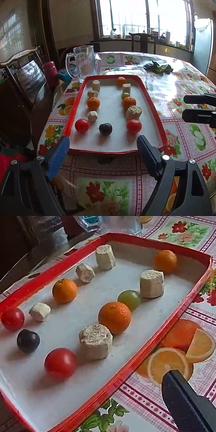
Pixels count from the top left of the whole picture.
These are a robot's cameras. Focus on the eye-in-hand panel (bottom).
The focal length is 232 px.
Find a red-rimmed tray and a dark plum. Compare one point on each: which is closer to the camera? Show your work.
Red-rimmed tray: pixel (169, 327), depth ≈ 22.2 cm
Dark plum: pixel (28, 341), depth ≈ 25.8 cm
Compare the depths: 22.2 < 25.8
Answer: red-rimmed tray
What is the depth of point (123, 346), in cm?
24.0
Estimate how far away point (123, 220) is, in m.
0.392
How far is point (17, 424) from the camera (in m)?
0.200
